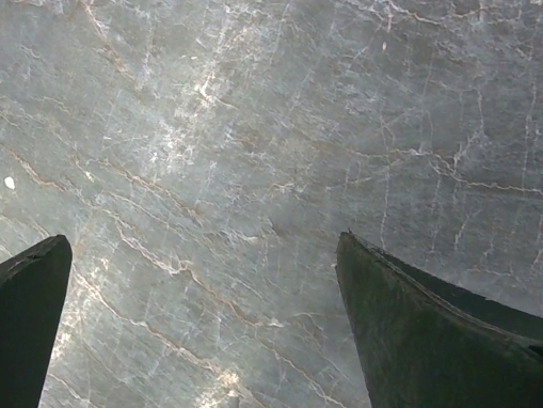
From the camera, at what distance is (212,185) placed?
195 millimetres

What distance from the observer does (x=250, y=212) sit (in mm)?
193

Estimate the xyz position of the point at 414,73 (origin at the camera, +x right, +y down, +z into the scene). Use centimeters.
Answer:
(4.8, -4.4, 16.2)

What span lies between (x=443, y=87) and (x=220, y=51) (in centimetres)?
8.2

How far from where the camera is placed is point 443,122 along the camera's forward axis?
16.4 centimetres

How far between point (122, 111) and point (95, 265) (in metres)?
0.08

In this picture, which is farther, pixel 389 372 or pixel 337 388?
pixel 337 388

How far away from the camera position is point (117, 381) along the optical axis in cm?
23.9

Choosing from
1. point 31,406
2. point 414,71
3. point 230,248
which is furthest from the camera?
point 230,248

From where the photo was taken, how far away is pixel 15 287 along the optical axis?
10.1 centimetres

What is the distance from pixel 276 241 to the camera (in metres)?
0.19

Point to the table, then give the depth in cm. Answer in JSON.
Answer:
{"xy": [310, 94], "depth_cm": 17.4}

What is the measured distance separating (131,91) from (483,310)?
16.0cm

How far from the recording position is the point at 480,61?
0.16 metres

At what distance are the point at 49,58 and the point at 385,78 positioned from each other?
15.2 cm

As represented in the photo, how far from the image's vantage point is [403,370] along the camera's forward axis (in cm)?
10.7

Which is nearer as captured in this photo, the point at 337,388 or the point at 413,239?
the point at 413,239

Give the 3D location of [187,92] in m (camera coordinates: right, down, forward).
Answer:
(-0.035, -0.047, 0.188)
